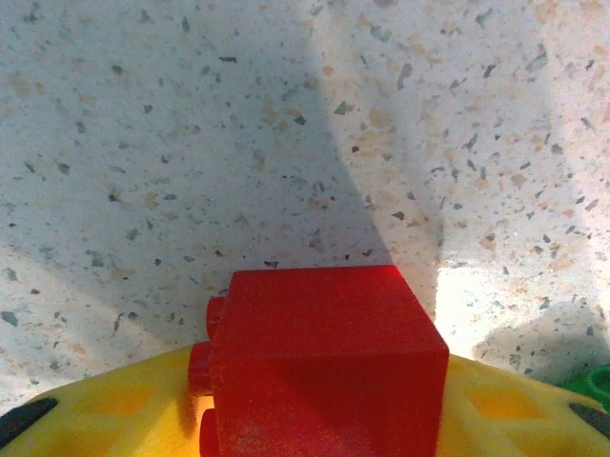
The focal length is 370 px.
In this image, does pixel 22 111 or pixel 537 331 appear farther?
pixel 537 331

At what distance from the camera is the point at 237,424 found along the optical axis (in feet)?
0.209

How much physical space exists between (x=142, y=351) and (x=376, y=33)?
0.295ft

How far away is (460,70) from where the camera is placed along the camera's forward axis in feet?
0.242

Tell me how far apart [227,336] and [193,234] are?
27mm

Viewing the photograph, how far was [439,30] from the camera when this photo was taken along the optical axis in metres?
0.071

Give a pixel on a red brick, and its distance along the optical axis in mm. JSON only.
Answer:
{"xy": [324, 363], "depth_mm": 61}

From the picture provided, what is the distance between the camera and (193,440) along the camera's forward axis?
74 millimetres

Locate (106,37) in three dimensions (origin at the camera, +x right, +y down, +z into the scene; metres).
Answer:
(-0.037, -0.036, 0.068)

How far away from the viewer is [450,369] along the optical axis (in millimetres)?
75

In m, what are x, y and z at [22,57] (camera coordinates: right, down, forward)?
(-0.053, -0.032, 0.069)

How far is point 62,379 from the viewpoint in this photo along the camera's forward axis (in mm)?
94

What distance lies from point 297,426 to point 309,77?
0.065m

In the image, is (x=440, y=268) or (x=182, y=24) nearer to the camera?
(x=182, y=24)

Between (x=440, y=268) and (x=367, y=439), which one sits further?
(x=440, y=268)

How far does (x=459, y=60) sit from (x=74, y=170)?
8.1cm

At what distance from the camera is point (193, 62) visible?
0.071m

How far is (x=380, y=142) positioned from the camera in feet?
0.255
